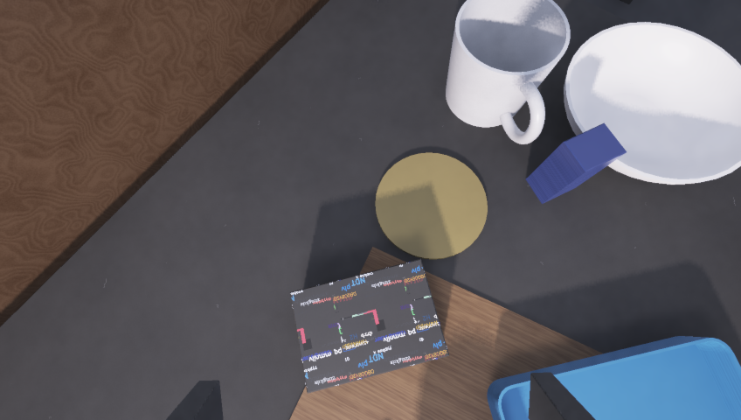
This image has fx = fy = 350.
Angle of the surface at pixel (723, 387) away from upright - 0°
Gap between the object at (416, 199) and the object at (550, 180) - 39 mm
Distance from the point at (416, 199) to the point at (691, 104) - 262 mm
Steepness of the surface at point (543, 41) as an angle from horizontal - 86°
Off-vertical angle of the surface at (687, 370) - 90°
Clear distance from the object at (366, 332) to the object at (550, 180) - 122 mm
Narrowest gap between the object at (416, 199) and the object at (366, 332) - 8 mm
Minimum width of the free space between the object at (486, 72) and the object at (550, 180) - 17 mm
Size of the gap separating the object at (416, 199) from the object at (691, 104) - 84 mm
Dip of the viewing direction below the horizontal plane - 72°
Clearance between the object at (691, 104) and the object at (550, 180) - 5 mm
